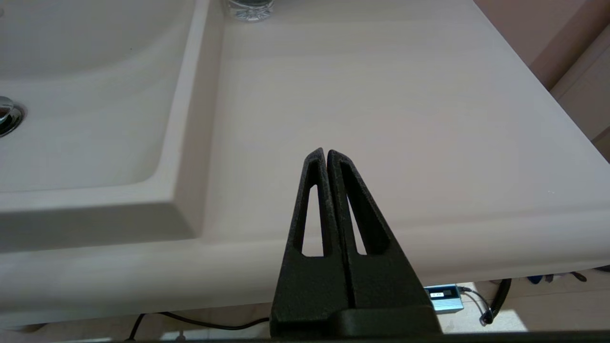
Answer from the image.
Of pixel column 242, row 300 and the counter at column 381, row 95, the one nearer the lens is pixel column 242, row 300.
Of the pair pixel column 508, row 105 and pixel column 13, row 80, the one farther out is pixel column 13, row 80.
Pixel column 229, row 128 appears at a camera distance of 307 millimeters.
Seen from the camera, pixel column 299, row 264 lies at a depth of 78 millimeters.
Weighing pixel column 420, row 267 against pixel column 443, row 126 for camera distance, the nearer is pixel column 420, row 267.
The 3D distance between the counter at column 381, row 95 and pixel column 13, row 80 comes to 518 millimeters.
